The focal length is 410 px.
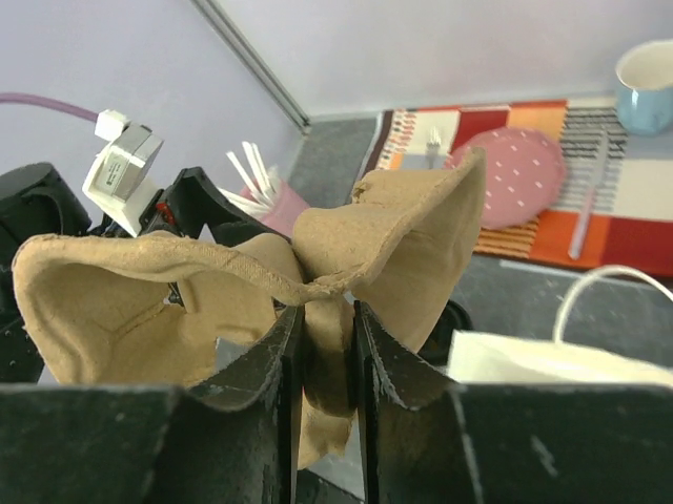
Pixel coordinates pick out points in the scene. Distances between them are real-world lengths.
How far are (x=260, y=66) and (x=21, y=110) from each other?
0.485 metres

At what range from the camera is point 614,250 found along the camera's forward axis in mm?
560

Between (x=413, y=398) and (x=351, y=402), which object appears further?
(x=351, y=402)

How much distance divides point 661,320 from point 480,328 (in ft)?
0.718

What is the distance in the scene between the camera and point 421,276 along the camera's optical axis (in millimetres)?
166

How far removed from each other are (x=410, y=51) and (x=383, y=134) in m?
0.173

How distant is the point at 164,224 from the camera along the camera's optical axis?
31.6cm

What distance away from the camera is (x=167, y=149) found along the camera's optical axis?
31.51 inches

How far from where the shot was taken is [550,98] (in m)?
0.720

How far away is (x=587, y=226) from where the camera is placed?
23.26 inches

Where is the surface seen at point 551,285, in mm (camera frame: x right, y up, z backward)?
(311, -46, -586)

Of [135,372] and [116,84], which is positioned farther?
[116,84]

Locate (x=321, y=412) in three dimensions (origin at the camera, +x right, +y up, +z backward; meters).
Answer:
(-0.004, -0.053, -0.136)

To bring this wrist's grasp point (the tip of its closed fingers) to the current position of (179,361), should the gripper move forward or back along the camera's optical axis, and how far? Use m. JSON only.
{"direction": "forward", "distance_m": 0.019}

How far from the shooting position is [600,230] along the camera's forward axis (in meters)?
0.580

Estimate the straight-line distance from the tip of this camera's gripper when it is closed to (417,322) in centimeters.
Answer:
4.3

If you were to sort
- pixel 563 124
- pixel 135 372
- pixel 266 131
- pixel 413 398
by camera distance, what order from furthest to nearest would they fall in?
pixel 266 131
pixel 563 124
pixel 135 372
pixel 413 398

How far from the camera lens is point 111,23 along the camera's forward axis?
0.689 m

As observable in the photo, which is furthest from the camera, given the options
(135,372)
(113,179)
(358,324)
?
(113,179)

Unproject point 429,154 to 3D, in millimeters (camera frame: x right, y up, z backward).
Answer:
(184, 190, -794)

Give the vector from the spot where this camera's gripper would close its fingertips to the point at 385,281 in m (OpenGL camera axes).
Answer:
(0.022, 0.009, -0.011)

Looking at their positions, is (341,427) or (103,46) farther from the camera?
(103,46)

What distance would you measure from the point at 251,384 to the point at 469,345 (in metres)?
0.310

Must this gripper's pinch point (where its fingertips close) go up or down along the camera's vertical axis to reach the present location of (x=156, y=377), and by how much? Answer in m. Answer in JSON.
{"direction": "down", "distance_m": 0.029}

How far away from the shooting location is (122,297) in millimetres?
150

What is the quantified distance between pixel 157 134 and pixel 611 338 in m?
0.813

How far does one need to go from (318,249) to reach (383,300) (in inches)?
1.35
